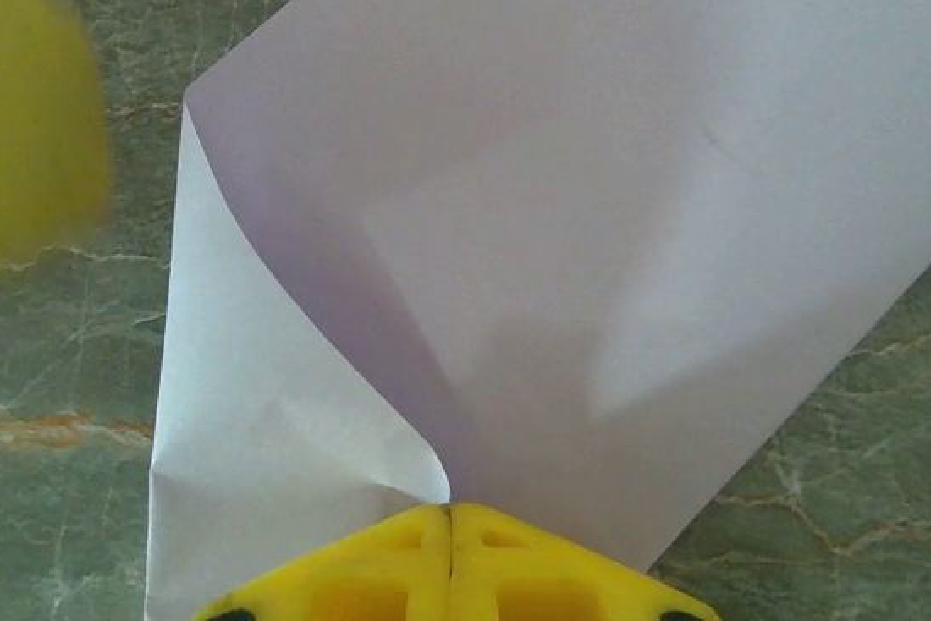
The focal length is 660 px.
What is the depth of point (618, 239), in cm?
9.7
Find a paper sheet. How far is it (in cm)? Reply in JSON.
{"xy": [618, 178], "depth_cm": 9.9}
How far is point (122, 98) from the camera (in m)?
0.116
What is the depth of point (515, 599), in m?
0.072
